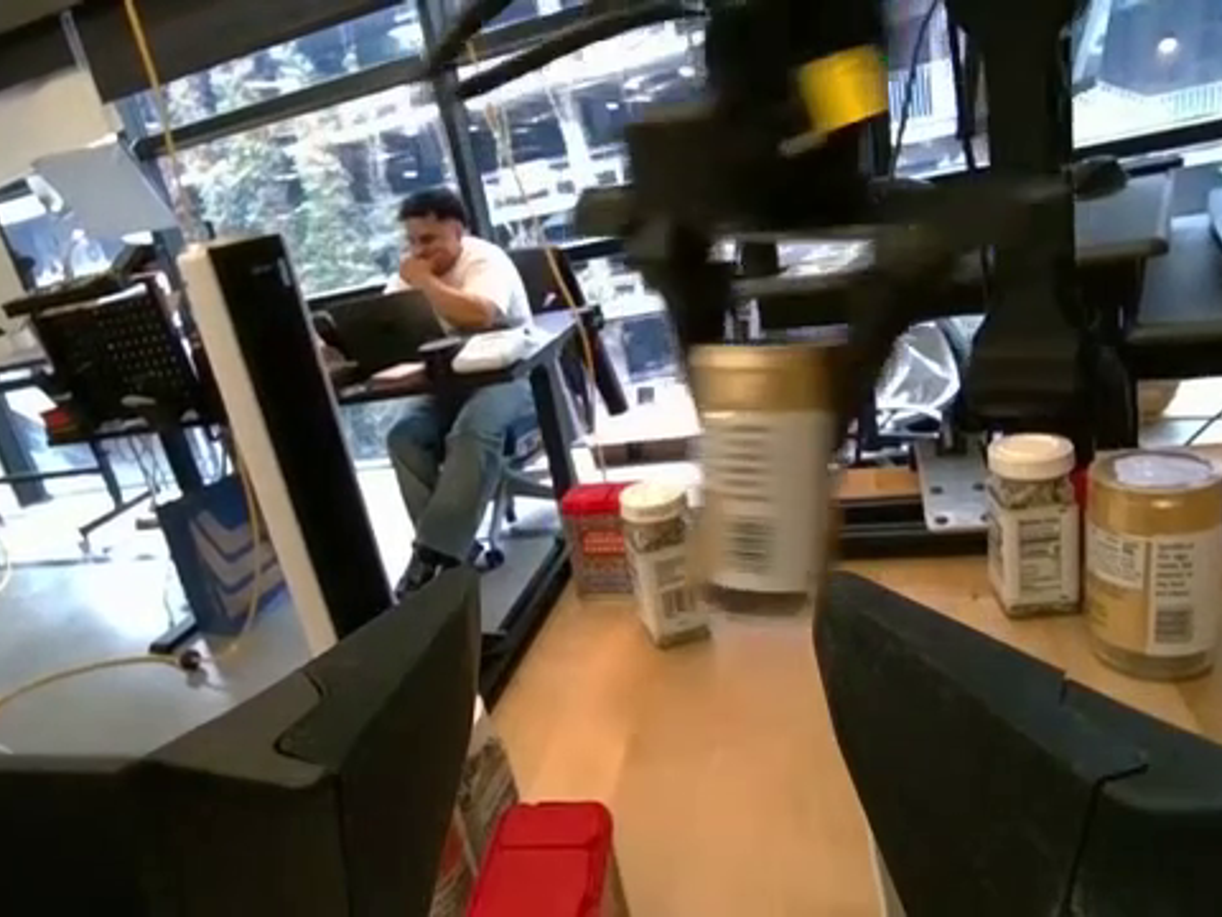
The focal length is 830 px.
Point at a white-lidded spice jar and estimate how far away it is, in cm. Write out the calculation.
Position in the image: (1032, 457)
Edge pixels: (1030, 434), (1036, 614)
Span in the image = √((1036 − 1030)² + (614 − 434)²) = 180 px
Physical span ≈ 11.1 cm
Depth = focal length × physical span / span in the image = 830 × 11.1 / 180 = 51.2 cm
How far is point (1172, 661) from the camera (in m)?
0.43
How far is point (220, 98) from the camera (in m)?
3.52
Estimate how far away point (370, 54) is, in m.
3.37
